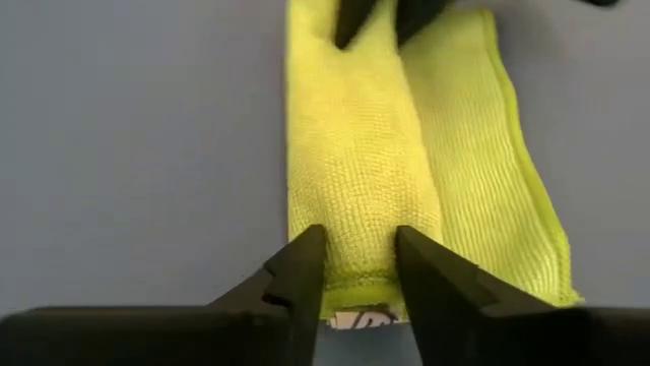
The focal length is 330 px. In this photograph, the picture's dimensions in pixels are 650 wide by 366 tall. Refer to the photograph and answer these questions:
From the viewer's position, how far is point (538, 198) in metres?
0.128

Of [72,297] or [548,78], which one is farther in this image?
[548,78]

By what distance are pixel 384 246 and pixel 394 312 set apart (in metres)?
0.021

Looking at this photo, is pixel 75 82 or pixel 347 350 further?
pixel 75 82

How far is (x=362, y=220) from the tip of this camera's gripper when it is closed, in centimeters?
0.9

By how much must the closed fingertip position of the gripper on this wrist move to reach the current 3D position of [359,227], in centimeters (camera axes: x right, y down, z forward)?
(0.1, -0.4, 0.4)

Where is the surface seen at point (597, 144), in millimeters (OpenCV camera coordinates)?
(126, -19, 150)

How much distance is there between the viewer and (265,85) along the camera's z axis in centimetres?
15.6

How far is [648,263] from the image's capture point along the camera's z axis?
12.5 cm

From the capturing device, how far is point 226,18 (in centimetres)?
17.5

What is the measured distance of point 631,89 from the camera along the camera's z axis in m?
0.167

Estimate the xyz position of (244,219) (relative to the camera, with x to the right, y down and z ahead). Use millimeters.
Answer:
(-31, 13, 125)

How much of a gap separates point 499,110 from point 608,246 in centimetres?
7.0

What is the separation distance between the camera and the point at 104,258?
0.380 feet

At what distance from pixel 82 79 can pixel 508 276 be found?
200 mm

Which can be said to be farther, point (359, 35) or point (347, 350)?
point (359, 35)

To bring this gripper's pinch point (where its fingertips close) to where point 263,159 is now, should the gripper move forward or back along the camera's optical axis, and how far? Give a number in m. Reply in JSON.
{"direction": "forward", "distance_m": 0.029}

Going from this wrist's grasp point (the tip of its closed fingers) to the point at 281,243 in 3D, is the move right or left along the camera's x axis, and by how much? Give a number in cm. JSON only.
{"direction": "left", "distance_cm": 2.6}

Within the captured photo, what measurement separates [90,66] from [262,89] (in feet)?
0.275

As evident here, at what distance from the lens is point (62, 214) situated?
123 millimetres

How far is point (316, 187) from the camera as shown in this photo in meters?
0.123

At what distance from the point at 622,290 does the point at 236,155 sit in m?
0.156

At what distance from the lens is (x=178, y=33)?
16.9cm

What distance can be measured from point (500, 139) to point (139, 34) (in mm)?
183

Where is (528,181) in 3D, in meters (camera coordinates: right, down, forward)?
(0.083, -0.002, 0.133)
